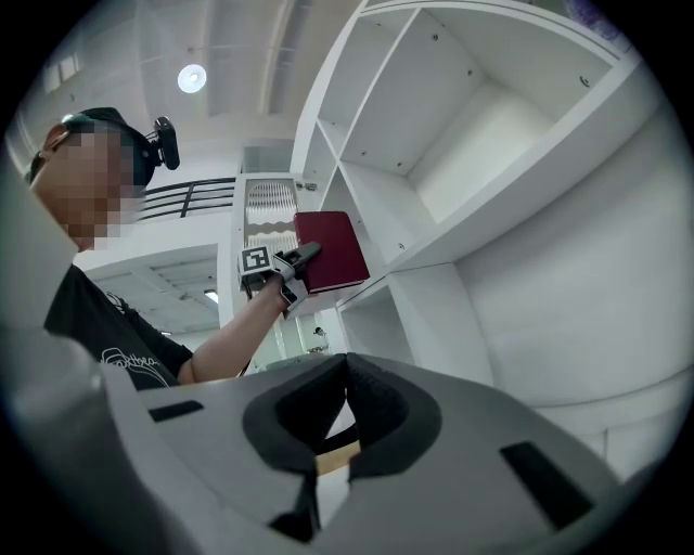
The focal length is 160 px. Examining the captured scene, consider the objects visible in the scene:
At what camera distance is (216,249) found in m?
1.526

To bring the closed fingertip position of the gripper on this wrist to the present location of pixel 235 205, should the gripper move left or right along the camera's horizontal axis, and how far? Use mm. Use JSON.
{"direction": "left", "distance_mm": 407}

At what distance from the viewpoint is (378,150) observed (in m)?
0.355

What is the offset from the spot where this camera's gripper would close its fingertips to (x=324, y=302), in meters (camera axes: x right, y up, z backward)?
(-0.061, -0.025, -0.372)

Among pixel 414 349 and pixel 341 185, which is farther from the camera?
pixel 341 185

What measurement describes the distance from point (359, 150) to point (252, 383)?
465 millimetres

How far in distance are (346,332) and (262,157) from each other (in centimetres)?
392.3

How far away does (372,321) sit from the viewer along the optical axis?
515 mm

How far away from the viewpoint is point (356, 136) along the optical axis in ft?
1.011

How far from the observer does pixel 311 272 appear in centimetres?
36.8

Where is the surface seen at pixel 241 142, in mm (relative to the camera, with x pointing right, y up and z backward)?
(-2112, 2663, -2368)

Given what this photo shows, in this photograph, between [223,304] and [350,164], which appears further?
[223,304]

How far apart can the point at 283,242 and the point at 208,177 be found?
3.149m

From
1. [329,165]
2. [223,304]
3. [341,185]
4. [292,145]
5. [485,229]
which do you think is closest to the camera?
[485,229]

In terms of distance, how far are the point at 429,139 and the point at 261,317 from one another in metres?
0.599

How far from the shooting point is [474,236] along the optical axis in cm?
22.6

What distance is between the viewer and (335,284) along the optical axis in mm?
380

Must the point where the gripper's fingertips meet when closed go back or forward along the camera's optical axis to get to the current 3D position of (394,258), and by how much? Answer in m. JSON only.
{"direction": "forward", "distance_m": 0.184}

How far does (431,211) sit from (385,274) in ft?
0.915

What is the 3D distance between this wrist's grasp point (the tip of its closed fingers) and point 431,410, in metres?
0.071

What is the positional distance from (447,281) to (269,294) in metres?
0.375

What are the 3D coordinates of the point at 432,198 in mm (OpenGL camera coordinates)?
(236, 218, -405)

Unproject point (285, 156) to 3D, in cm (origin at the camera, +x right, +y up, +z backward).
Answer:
(-132.8, 257.2, -293.4)

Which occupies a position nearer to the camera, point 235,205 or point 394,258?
point 394,258

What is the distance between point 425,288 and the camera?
0.961ft

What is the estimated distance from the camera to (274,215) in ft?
1.820

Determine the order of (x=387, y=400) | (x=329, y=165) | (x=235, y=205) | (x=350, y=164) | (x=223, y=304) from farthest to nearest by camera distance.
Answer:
(x=223, y=304) → (x=329, y=165) → (x=235, y=205) → (x=350, y=164) → (x=387, y=400)
